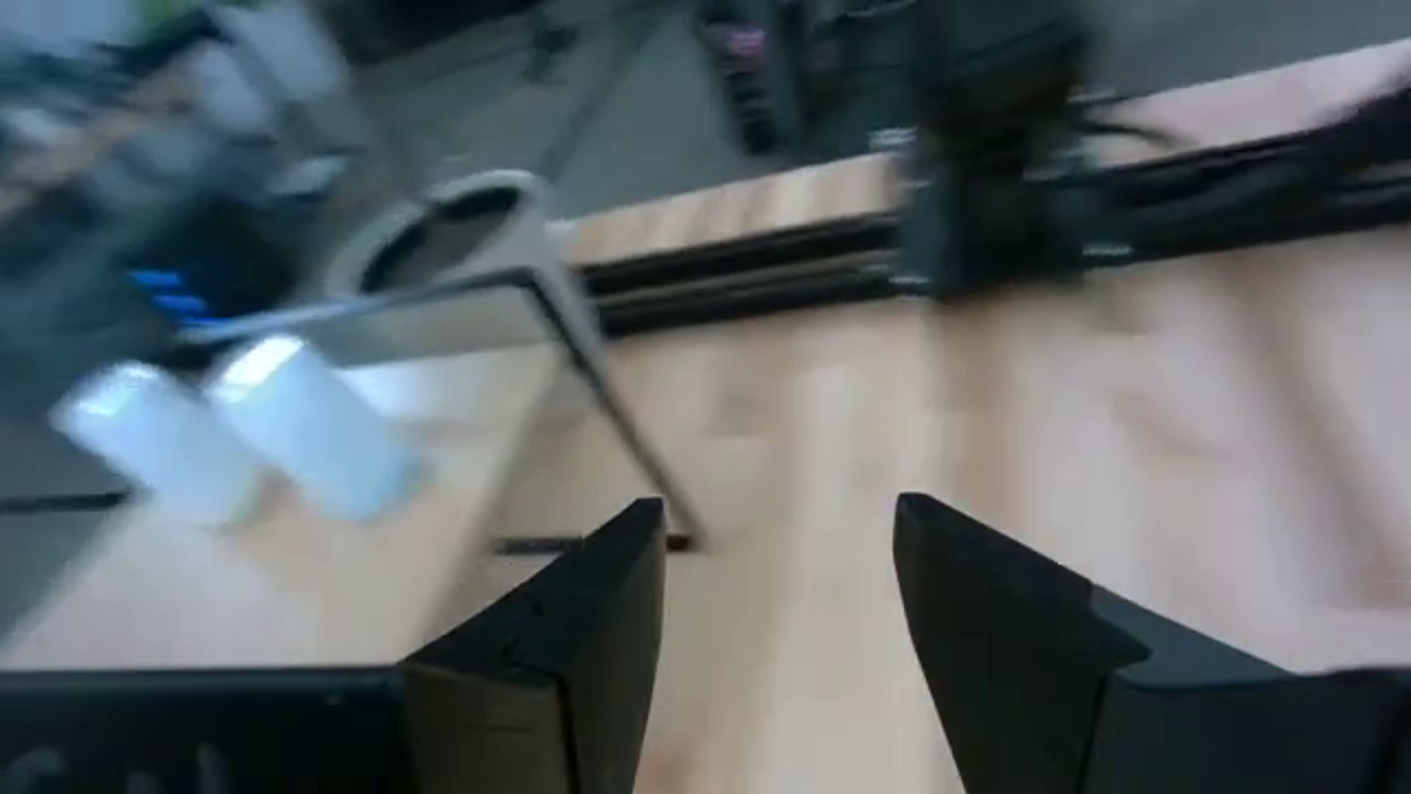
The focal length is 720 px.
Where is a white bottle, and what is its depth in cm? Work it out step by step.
Position in the image: (300, 417)
Edge pixels: (238, 355), (393, 506)
Span in pixels = √((393 - 238)² + (506 - 355)²) = 216 px
Real span ≈ 6.7 cm
Depth = focal length × real span / span in pixels = 720 × 6.7 / 216 = 22.3 cm
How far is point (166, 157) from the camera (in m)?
2.908
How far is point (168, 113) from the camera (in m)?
2.900
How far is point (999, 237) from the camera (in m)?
0.411
